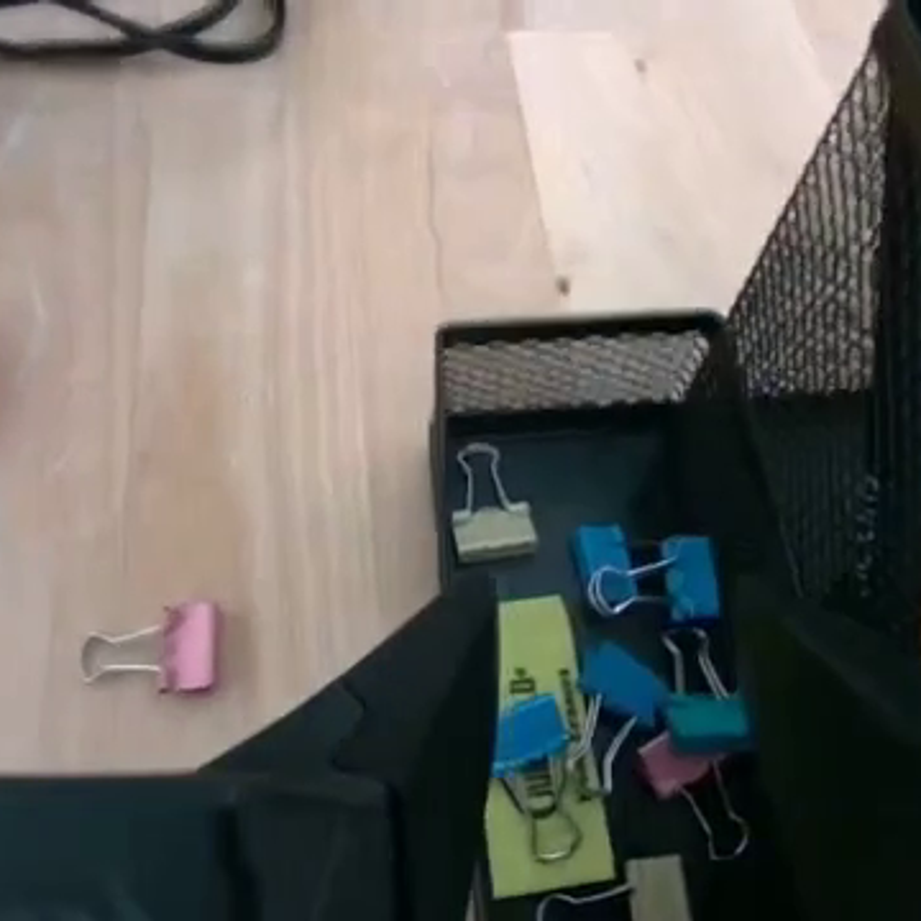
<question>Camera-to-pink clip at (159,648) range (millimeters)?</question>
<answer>149mm</answer>
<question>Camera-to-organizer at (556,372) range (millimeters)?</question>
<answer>170mm</answer>
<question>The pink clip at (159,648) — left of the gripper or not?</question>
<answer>yes</answer>
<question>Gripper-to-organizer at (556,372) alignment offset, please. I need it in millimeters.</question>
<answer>6mm to the left; 14mm up</answer>
